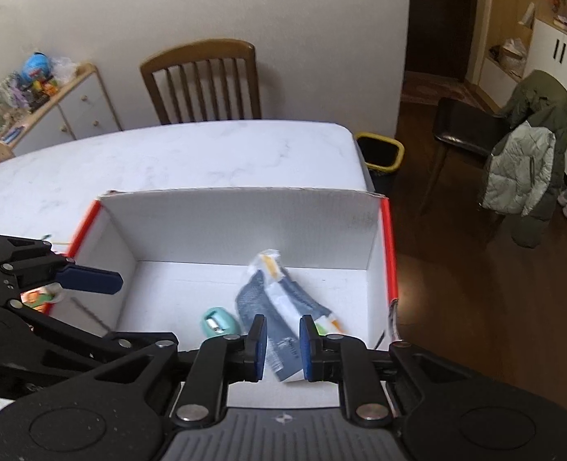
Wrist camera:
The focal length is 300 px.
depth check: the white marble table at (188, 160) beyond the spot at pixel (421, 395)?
yes

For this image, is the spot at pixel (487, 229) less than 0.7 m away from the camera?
no

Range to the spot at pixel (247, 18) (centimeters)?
91.7 cm.

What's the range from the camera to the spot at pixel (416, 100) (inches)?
It's 81.7 in away.

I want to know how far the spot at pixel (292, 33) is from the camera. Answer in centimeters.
95.7 cm.

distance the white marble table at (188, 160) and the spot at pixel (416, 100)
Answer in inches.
85.9 in

